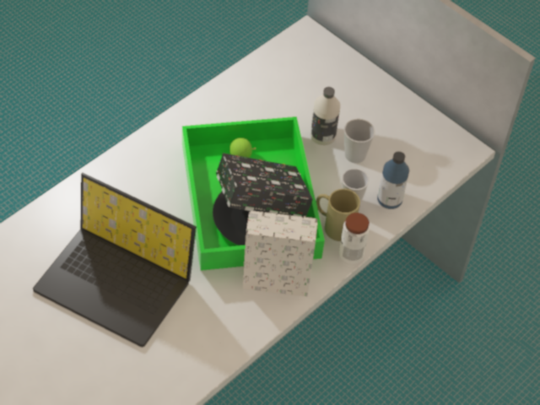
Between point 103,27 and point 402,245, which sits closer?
point 402,245

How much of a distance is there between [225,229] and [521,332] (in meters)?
1.116

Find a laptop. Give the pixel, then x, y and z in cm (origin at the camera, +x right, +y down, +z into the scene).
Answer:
[121,263], at (-35.6, 14.7, 287.9)

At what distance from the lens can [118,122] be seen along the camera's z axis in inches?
157.47

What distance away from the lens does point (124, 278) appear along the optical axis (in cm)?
285.4

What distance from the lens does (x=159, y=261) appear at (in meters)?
2.865

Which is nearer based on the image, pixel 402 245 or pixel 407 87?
pixel 407 87

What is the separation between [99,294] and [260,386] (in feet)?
2.544

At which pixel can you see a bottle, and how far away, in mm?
(393, 181), 2950 mm

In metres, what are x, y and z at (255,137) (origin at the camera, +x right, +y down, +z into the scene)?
(-0.039, -0.171, 3.137)

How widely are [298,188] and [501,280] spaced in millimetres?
1052

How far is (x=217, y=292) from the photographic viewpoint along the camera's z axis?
2.859 metres

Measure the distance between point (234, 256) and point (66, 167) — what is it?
1.183m

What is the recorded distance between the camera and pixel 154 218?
277.1 cm

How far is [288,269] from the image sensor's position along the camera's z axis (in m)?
2.783

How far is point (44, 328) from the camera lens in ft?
9.100

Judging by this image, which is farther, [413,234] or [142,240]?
[413,234]

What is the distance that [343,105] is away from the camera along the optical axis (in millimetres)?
3245

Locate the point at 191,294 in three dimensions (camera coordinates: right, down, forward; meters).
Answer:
(-0.188, 0.218, 2.852)
